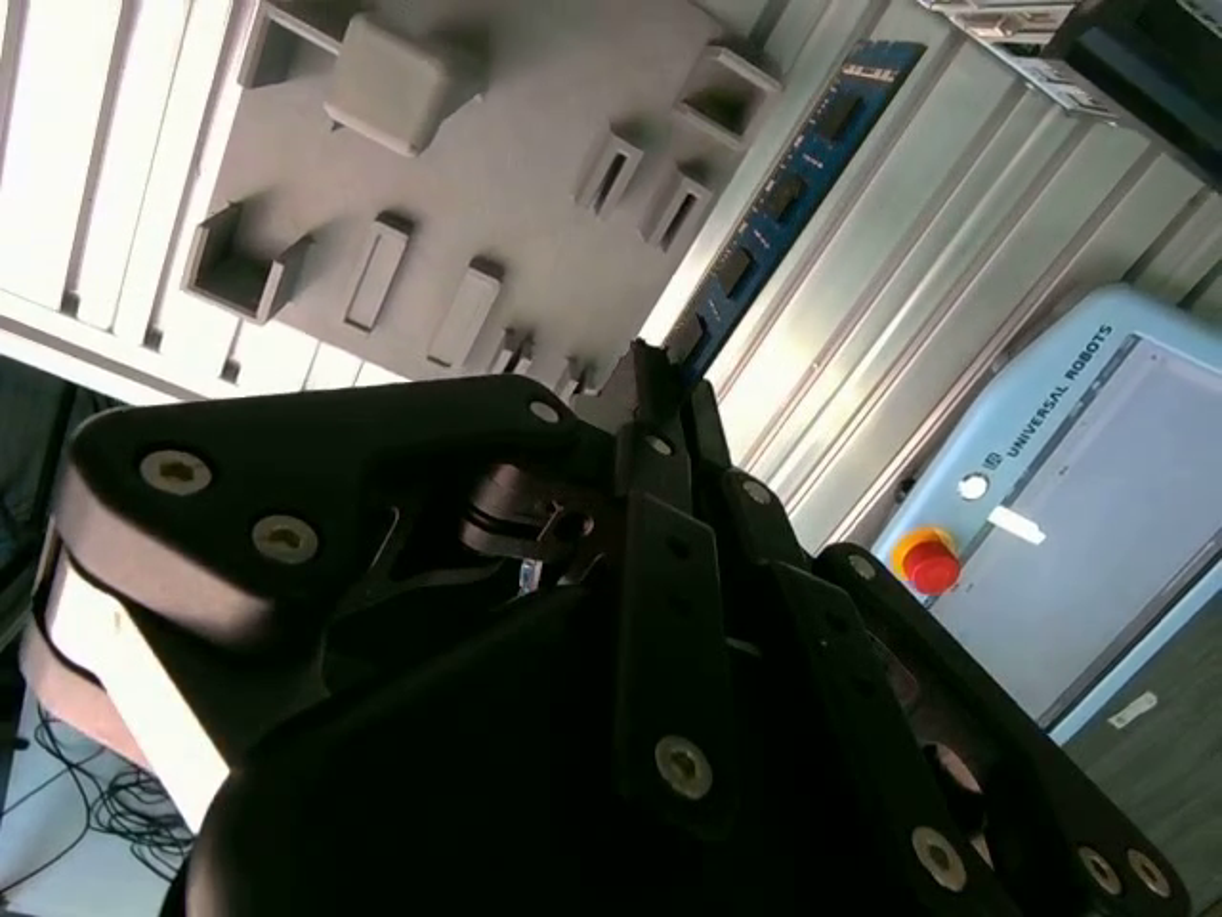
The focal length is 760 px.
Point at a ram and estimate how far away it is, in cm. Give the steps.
Location: (793, 180)
Edges: (703, 322), (893, 43)
Apparent size = sqrt((893 - 703)^2 + (322 - 43)^2) = 338 px
Real size ≈ 6.3 cm
Distance = focal length * real size / apparent size = 760 * 6.3 / 338 = 14.2 cm
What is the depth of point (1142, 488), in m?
0.431
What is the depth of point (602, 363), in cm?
40.0
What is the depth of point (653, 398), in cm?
14.2
